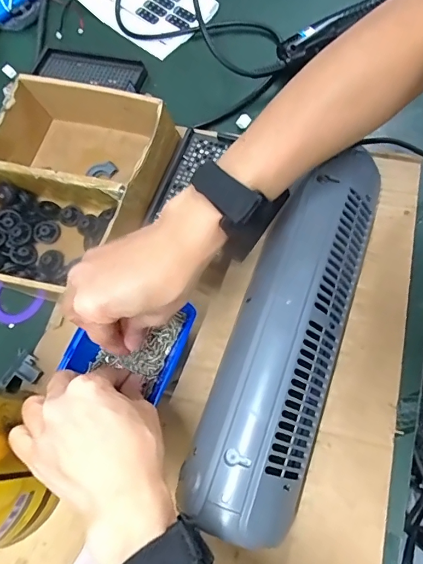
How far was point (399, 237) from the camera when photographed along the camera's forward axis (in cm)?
39.0

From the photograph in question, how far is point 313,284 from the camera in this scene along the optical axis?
31.6 cm

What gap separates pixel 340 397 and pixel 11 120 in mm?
419

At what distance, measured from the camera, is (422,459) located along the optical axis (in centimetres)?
38.2

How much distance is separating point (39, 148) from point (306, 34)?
0.323 meters

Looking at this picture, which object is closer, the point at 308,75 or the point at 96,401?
the point at 308,75

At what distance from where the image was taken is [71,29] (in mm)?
578

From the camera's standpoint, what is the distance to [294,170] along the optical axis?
0.280 metres

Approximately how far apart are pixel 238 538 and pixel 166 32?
547 millimetres

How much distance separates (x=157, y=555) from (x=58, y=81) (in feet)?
1.347

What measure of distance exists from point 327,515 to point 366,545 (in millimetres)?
33

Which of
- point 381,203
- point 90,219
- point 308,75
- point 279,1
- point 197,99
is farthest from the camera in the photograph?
point 279,1

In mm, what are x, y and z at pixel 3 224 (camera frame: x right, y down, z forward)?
(-206, -60, 458)

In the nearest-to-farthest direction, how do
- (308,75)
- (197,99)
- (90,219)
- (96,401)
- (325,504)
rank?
(308,75)
(96,401)
(325,504)
(90,219)
(197,99)

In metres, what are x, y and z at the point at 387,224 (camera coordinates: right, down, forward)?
(0.167, -0.055, 0.394)

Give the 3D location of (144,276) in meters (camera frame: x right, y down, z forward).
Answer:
(-0.042, -0.005, 0.289)

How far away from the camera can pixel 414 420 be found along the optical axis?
344mm

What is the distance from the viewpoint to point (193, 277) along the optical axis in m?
0.294

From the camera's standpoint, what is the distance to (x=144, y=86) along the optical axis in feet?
1.732

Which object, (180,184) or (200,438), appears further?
(180,184)

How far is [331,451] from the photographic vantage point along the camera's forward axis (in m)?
0.346

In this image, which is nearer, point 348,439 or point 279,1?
point 348,439

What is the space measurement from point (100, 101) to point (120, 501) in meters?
0.359
